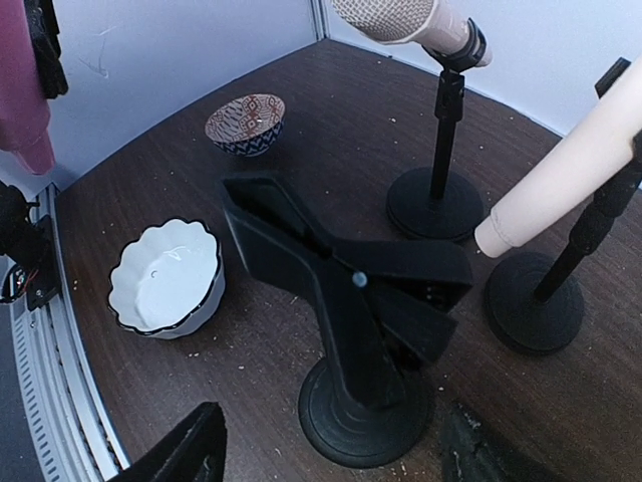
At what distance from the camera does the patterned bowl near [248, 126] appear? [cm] roughly 50.0 cm
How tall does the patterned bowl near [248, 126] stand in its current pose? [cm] roughly 5.5 cm
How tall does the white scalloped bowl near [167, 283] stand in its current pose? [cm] roughly 4.4 cm
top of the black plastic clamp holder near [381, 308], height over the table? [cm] roughly 23.5 cm
